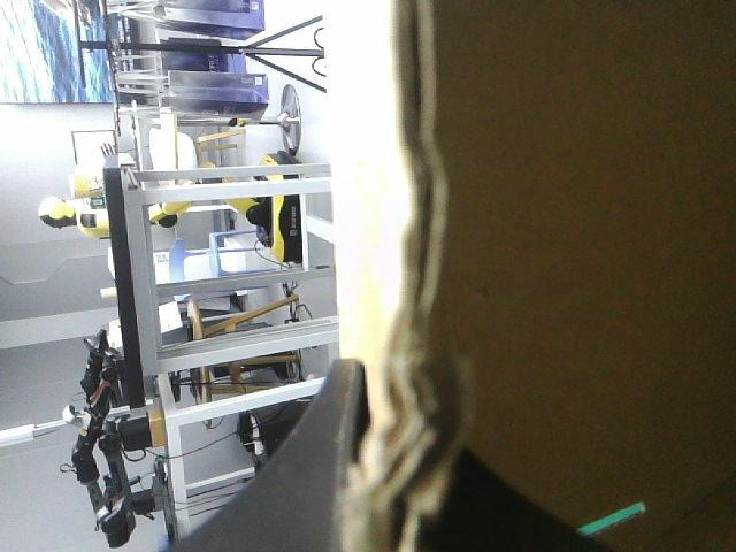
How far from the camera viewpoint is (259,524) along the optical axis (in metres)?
0.063

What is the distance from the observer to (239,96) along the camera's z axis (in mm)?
2551

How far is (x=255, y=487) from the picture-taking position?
0.238 feet

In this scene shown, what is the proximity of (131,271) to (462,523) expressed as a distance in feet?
7.224

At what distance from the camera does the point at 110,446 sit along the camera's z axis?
6.725ft

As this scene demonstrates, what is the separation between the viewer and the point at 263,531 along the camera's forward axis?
62 millimetres

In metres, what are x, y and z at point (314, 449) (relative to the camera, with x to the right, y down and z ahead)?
(-0.007, 0.029, 0.082)

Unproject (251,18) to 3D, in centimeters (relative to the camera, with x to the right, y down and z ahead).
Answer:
(-45.8, -93.9, 234.6)

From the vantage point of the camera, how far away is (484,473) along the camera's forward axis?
0.074 m

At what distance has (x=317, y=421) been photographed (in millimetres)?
89

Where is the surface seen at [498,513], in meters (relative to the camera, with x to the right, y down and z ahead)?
(0.015, 0.030, 0.064)

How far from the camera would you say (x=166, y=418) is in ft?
7.071

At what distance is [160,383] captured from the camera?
2352mm
